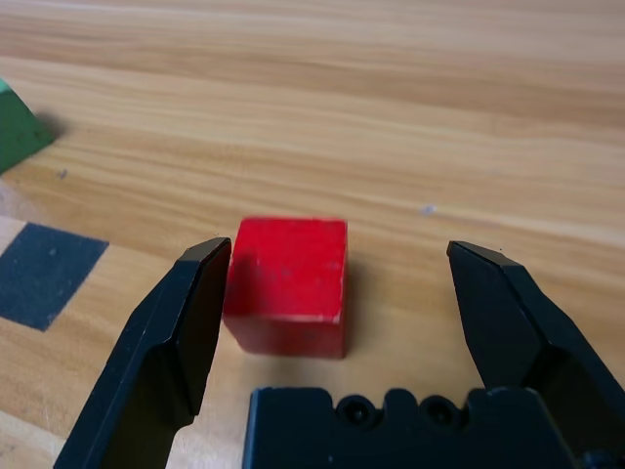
<question>What's the z-distance of point <38, 311> from the camera?
(a) 1.5 in
(b) 6.9 in
(c) 14.6 in
(d) 3.2 in</question>
<answer>(b)</answer>
<question>Which of point <528, 119> or point <407, 342> is the shorter distance from the camera?
(a) point <528, 119>
(b) point <407, 342></question>
<answer>(b)</answer>
<question>What depth does the camera see point <92, 308> at?
(a) 10.6 in
(b) 2.7 in
(c) 4.3 in
(d) 6.7 in</question>
<answer>(d)</answer>
<question>Is point <368, 231> farther from the camera than point <203, 347>?
(a) No
(b) Yes</question>
<answer>(b)</answer>
<question>Depth of point <377, 372> from the viewer?
(a) 3.4 in
(b) 5.4 in</question>
<answer>(b)</answer>
<question>Straight-line distance, point <407, 342> to point <92, 308>?
(a) 1.9 in
(b) 5.4 in
(c) 3.2 in
(d) 9.1 in</question>
<answer>(b)</answer>
